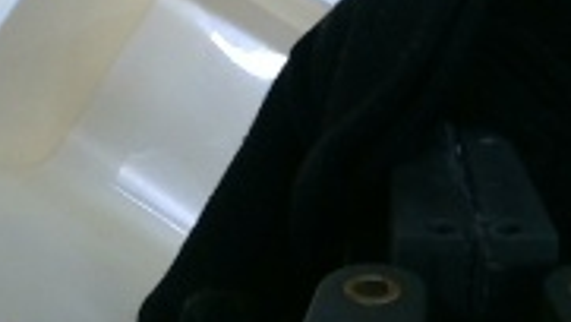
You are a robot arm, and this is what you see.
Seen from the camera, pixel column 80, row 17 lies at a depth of 14.6 cm.
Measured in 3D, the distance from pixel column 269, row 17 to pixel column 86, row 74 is 4.4 cm.
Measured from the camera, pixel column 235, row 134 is 16.6 cm away.
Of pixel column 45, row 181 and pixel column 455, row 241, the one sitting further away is pixel column 45, row 181.
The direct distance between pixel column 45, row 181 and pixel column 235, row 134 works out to 4.5 cm.
